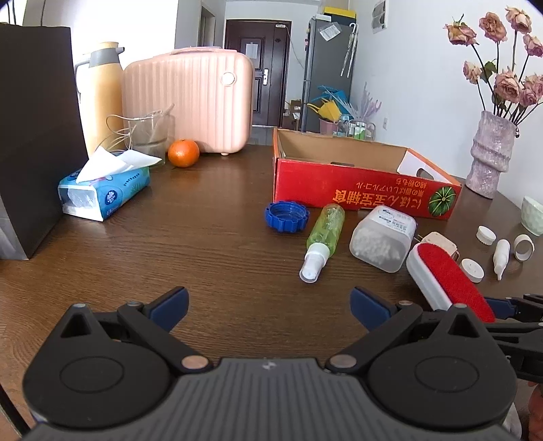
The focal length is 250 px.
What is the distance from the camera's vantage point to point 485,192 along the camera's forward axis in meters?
0.525

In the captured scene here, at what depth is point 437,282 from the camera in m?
0.189

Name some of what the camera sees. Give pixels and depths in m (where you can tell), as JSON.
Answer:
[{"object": "black bag", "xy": [31, 136]}, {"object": "tissue pack", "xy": [105, 190], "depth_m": 0.291}, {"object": "pale bowl", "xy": [533, 215]}]

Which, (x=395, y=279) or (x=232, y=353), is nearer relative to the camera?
(x=232, y=353)

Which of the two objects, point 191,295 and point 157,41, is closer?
point 191,295

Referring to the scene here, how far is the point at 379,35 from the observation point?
1.624 metres

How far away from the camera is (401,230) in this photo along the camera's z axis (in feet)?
0.829

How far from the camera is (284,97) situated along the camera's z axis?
4230 millimetres

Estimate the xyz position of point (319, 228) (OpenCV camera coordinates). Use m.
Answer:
(0.052, 0.003, 0.271)

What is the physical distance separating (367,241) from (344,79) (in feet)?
9.839

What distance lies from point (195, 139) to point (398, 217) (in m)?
0.435

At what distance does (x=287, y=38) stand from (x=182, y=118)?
4.427 meters

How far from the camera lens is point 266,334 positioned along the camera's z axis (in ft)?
0.619

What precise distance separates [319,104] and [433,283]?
2871 millimetres

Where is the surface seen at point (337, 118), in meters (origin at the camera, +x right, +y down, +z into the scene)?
(0.691, -1.109, 2.400)

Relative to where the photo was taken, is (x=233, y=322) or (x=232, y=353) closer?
(x=232, y=353)

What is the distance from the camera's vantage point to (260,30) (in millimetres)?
3533

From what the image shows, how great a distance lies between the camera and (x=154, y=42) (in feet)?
6.393
